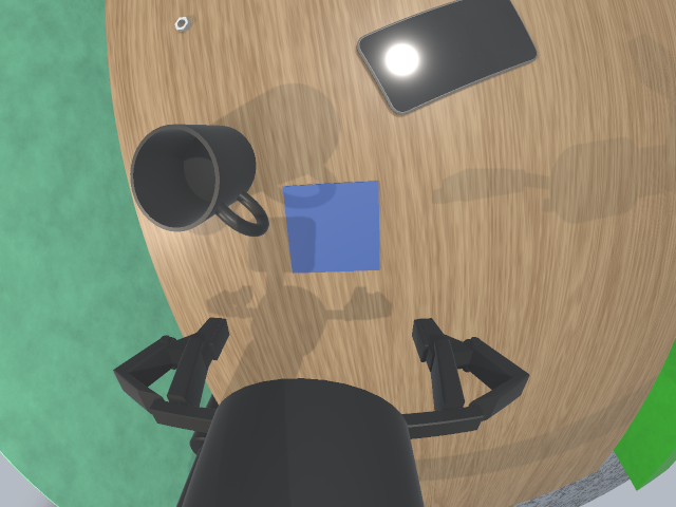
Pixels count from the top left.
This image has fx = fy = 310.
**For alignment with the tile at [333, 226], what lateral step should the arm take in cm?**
0.6 centimetres to the right

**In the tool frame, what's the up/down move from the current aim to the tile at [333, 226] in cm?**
1.2 centimetres up

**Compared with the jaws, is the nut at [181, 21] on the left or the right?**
left

